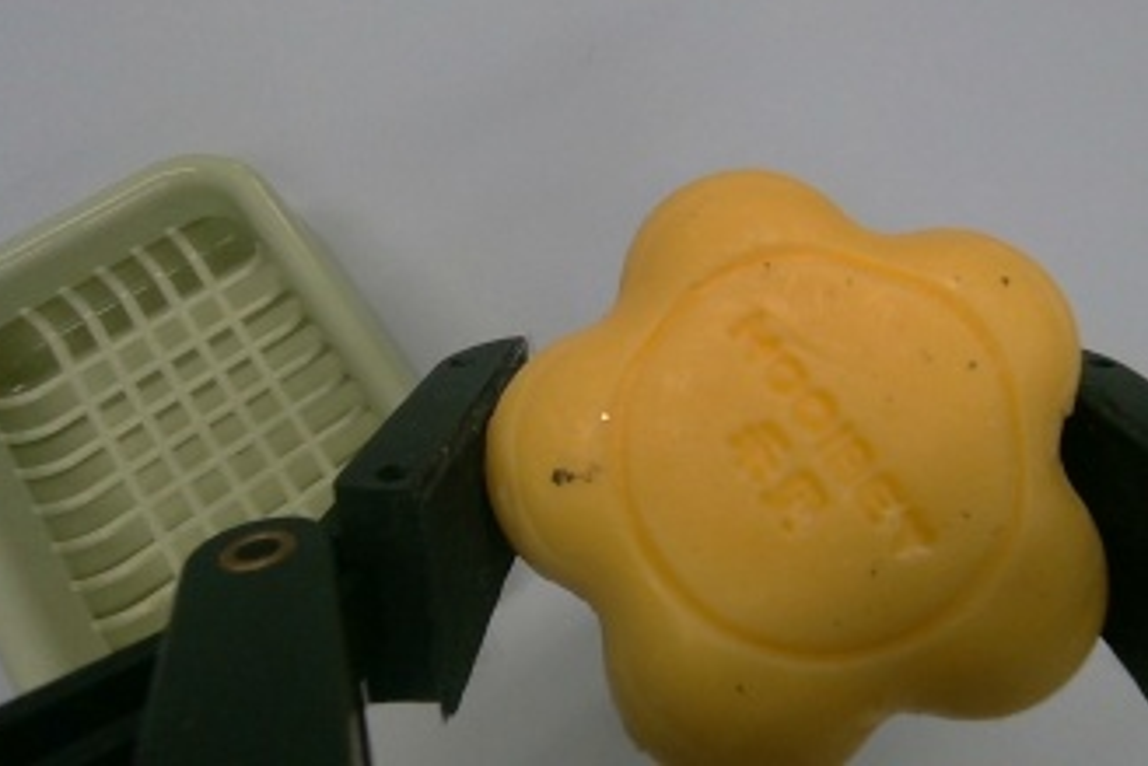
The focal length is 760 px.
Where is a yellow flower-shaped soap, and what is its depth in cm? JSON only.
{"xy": [778, 477], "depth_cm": 6.6}
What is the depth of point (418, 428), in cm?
7.7
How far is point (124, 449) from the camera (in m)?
0.17
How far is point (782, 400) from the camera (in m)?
0.07
